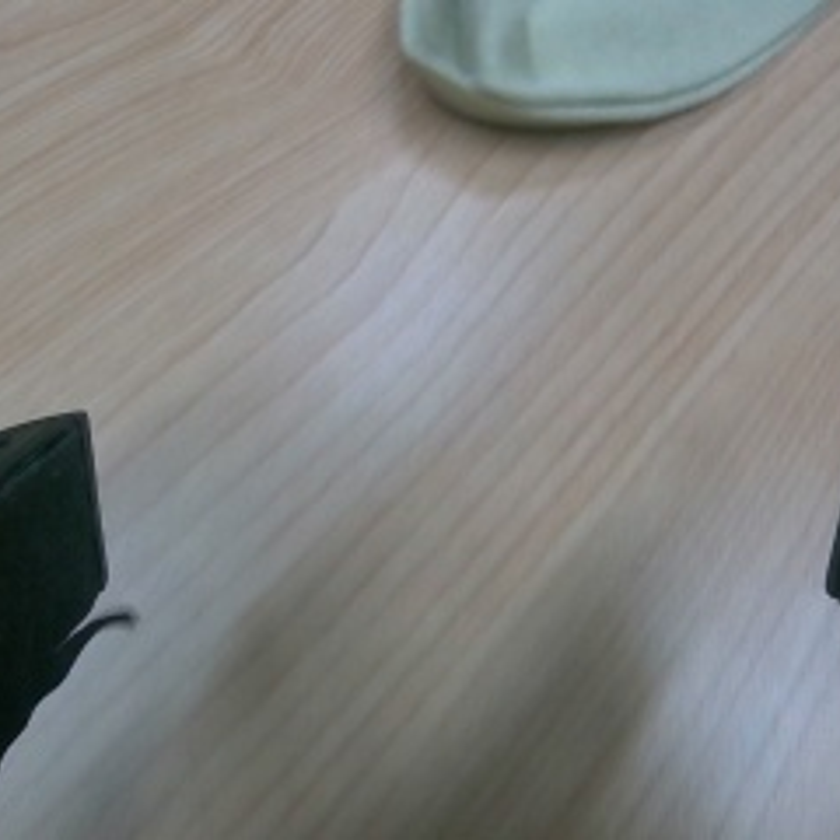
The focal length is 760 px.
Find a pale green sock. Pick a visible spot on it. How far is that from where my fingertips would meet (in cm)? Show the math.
Where the fingertips would meet: at (460, 471), depth ≈ 11.4 cm
Pale green sock: at (533, 61), depth ≈ 16.9 cm
Ahead = object depth − fingertip depth = 16.9 − 11.4 = 5.5 cm
Right of the fingertips ≈ 2.1 cm
Down from the fingertips ≈ -8.8 cm
Total distance = √(ahead² + right² + down²) = √(5.5² + 2.1² + (-8.8)²) = 10.6 cm
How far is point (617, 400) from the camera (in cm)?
14.2
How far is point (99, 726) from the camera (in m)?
0.117
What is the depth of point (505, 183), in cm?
16.2
